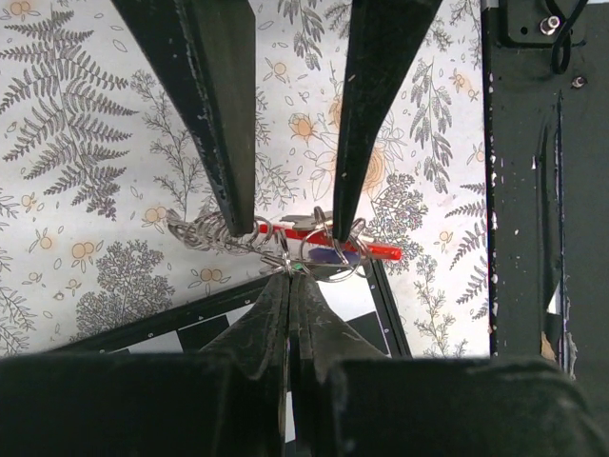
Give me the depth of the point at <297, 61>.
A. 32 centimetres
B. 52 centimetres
A. 32 centimetres
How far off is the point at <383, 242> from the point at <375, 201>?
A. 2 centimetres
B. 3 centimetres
B. 3 centimetres
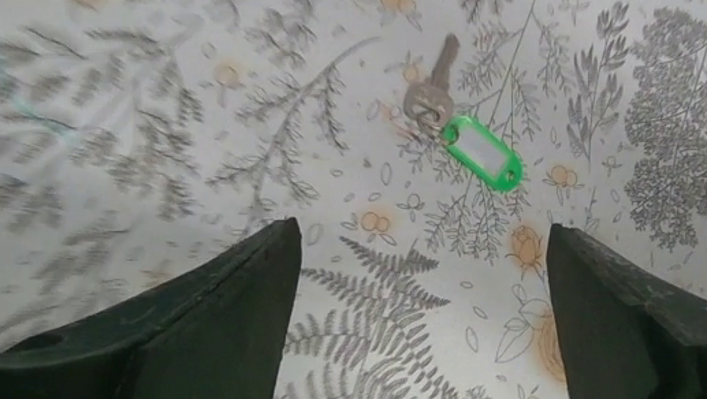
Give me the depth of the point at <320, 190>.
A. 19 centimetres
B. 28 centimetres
B. 28 centimetres
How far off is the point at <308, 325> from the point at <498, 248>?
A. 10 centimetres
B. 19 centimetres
A. 10 centimetres
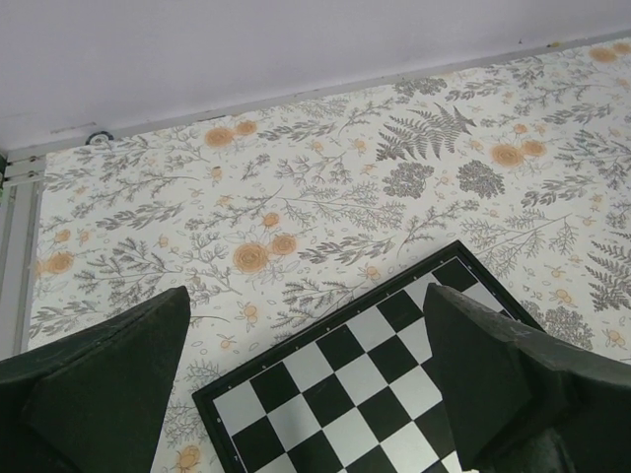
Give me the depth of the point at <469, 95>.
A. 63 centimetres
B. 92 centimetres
A. 63 centimetres
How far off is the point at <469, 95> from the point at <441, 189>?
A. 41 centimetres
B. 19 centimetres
B. 19 centimetres
